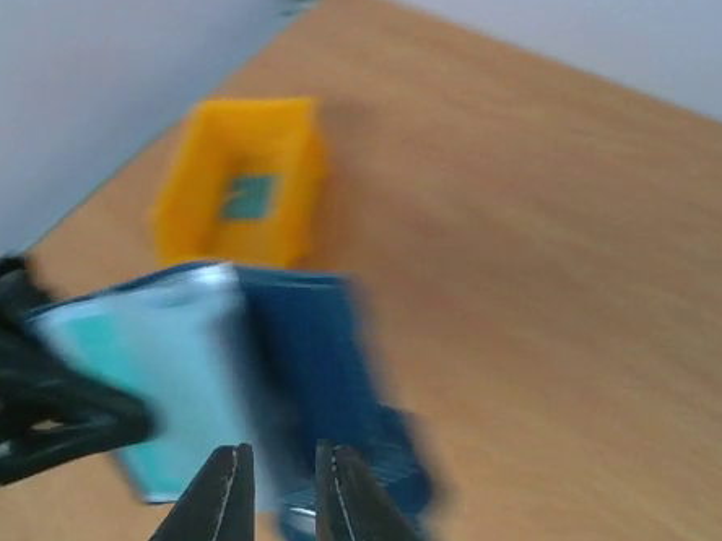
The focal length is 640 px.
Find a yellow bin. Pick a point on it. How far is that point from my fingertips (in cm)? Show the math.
Where the fingertips would meet: at (284, 478), depth: about 9.5 cm
Yellow bin: at (249, 166), depth: about 66.4 cm
Forward = object depth - fingertip depth = 66.4 - 9.5 = 56.9 cm
Right of the fingertips: about -3.2 cm
Down from the fingertips: about -12.3 cm
Total distance = sqrt(forward^2 + right^2 + down^2) = sqrt(56.9^2 + (-3.2)^2 + (-12.3)^2) = 58.3 cm
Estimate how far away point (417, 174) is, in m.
0.599
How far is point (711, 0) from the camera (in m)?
0.472
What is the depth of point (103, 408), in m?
0.231
